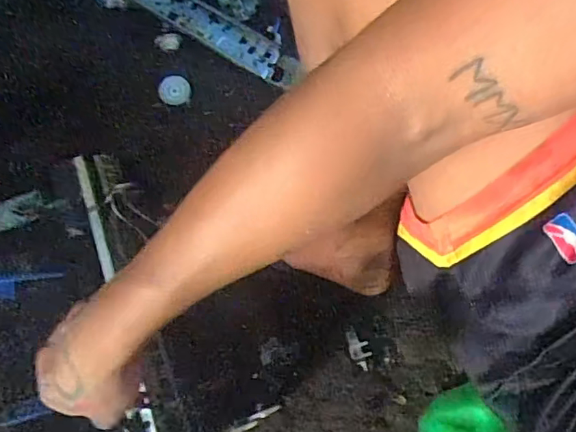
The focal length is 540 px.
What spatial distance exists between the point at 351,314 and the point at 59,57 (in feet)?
1.86

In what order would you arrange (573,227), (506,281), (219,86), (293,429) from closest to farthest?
(573,227) → (506,281) → (293,429) → (219,86)

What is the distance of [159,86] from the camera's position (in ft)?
2.74

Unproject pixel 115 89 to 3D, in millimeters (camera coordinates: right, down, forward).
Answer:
(-267, -196, 830)

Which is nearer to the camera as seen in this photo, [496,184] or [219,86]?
[496,184]

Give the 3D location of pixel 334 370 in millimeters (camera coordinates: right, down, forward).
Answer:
(57, 190, 657)

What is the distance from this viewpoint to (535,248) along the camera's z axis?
334 mm

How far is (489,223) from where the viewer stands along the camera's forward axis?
13.33 inches

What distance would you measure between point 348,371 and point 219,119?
43.5cm

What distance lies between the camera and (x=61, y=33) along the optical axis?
0.80m

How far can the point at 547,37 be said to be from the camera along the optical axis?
0.627ft

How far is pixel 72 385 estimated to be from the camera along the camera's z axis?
0.36 m

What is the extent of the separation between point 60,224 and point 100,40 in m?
0.32

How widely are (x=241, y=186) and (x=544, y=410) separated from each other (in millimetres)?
275

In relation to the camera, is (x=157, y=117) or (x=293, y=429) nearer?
(x=293, y=429)

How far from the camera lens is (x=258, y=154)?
259mm

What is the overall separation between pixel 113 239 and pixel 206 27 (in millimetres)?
393

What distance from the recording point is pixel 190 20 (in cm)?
83.8

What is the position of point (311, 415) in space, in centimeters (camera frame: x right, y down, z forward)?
(2.8, 23.7, 63.8)

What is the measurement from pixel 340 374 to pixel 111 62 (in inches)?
22.27

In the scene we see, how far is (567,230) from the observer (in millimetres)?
320

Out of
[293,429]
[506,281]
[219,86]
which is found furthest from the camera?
[219,86]
